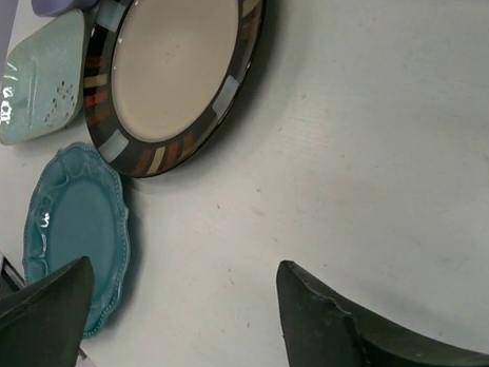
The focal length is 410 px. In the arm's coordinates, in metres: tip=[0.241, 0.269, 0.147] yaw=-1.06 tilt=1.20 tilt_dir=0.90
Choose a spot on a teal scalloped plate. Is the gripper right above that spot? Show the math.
Teal scalloped plate: at (78, 213)
Where the gripper would land: (346, 278)
Offset right in the picture ~ -0.291 m
Offset up in the picture ~ 0.071 m
Picture right, in the arm's axes = (cos(yaw), sin(yaw)) = (cos(-1.06), sin(-1.06)) = (0.489, -0.872)
Picture up, in the arm's axes = (-sin(yaw), cos(yaw)) = (0.872, 0.489)
Move = offset right * picture right + offset up * picture up = -0.291 * (0.489, -0.872) + 0.071 * (0.872, 0.489) = (-0.080, 0.288) m
New position = tip + move = (0.241, 0.269) + (-0.080, 0.288) = (0.161, 0.557) m
Length of the move = sqrt((-0.080)**2 + 0.288**2) = 0.299 m
Lined up (within 0.02 m)? 0.299 >= 0.02, so no
